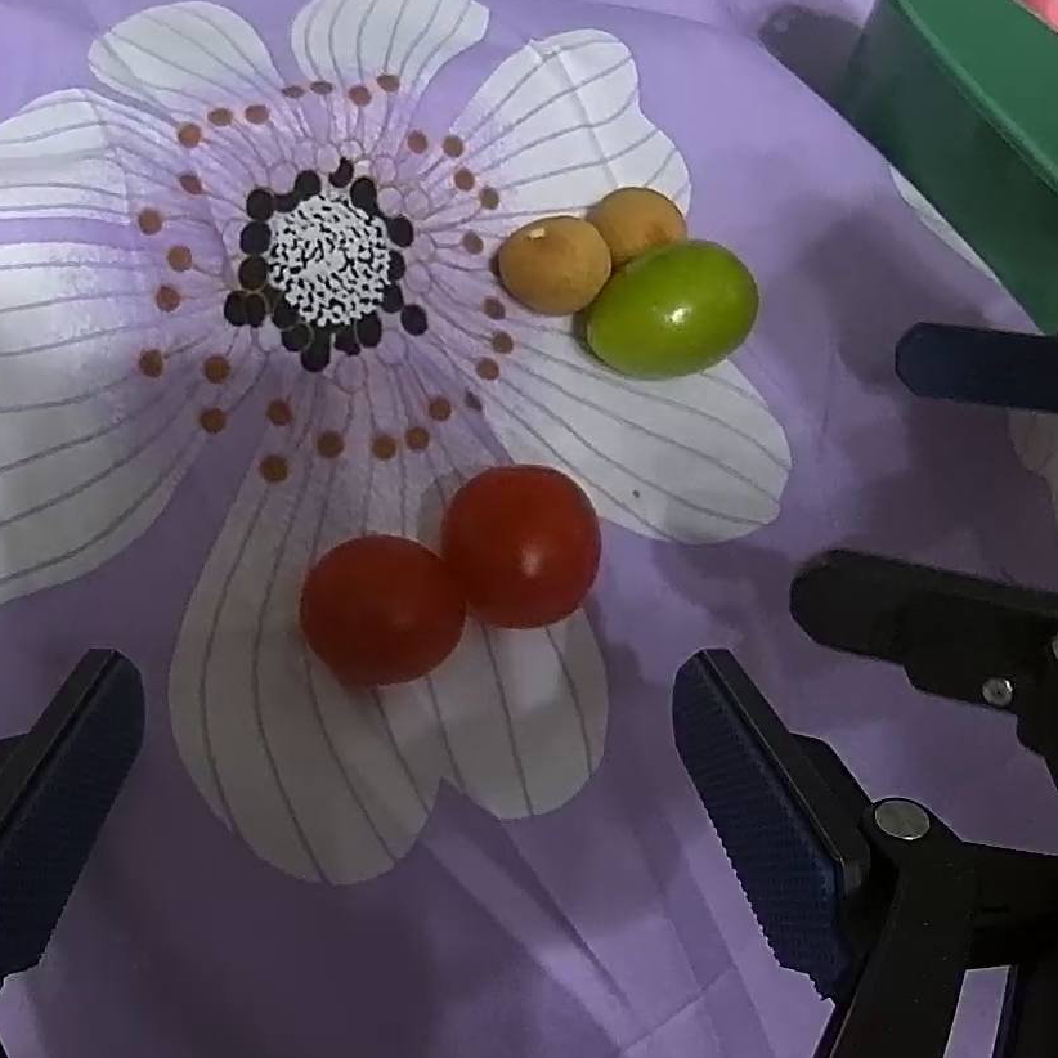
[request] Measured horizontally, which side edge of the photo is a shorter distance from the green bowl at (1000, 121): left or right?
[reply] right
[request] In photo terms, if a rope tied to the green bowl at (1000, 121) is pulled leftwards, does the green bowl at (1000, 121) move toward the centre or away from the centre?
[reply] toward the centre
